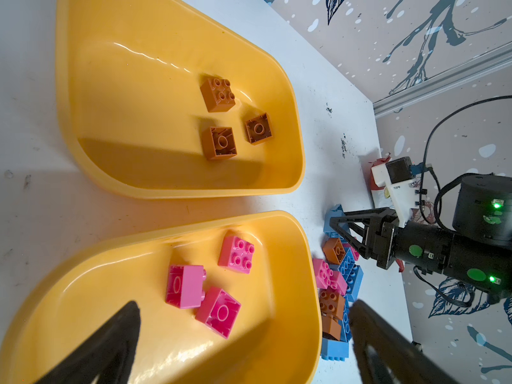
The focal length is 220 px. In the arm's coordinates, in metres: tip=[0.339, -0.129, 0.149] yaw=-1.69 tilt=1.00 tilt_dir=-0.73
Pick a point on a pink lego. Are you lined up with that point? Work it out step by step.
Pink lego: at (186, 276)
Spot straight below the gripper: (144, 284)
Gap right in the picture ≈ 0.022 m
Gap up in the picture ≈ 0.007 m
Picture right, in the arm's axes = (cos(yaw), sin(yaw)) = (cos(-1.69), sin(-1.69)) = (-0.119, -0.993)
Picture up, in the arm's axes = (-sin(yaw), cos(yaw)) = (0.993, -0.119)
Move = gap right × picture right + gap up × picture up = 0.022 × (-0.119, -0.993) + 0.007 × (0.993, -0.119) = (0.004, -0.023) m
New position = tip + move = (0.339, -0.129) + (0.004, -0.023) = (0.343, -0.152) m
Distance to move = √(0.004² + (-0.023)²) = 0.023 m
Lined up (within 0.02 m)? 0.023 ≥ 0.02, so no
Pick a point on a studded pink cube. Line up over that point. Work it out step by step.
Studded pink cube: at (237, 250)
Spot straight below the gripper: (144, 284)
Gap right in the picture ≈ 0.088 m
Gap up in the picture ≈ 0.028 m
Picture right, in the arm's axes = (cos(yaw), sin(yaw)) = (cos(-1.69), sin(-1.69)) = (-0.119, -0.993)
Picture up, in the arm's axes = (-sin(yaw), cos(yaw)) = (0.993, -0.119)
Move = gap right × picture right + gap up × picture up = 0.088 × (-0.119, -0.993) + 0.028 × (0.993, -0.119) = (0.017, -0.091) m
New position = tip + move = (0.339, -0.129) + (0.017, -0.091) = (0.356, -0.220) m
Distance to move = √(0.017² + (-0.091)²) = 0.093 m
Already lined up (within 0.02 m)? 0.093 ≥ 0.02, so no
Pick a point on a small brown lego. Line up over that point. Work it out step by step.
Small brown lego: at (218, 96)
Spot straight below the gripper: (144, 284)
Gap right in the picture ≈ 0.051 m
Gap up in the picture ≈ 0.190 m
Picture right, in the arm's axes = (cos(yaw), sin(yaw)) = (cos(-1.69), sin(-1.69)) = (-0.119, -0.993)
Picture up, in the arm's axes = (-sin(yaw), cos(yaw)) = (0.993, -0.119)
Move = gap right × picture right + gap up × picture up = 0.051 × (-0.119, -0.993) + 0.190 × (0.993, -0.119) = (0.183, -0.073) m
New position = tip + move = (0.339, -0.129) + (0.183, -0.073) = (0.522, -0.202) m
Distance to move = √(0.183² + (-0.073)²) = 0.197 m
Already lined up (within 0.02 m)? 0.197 ≥ 0.02, so no
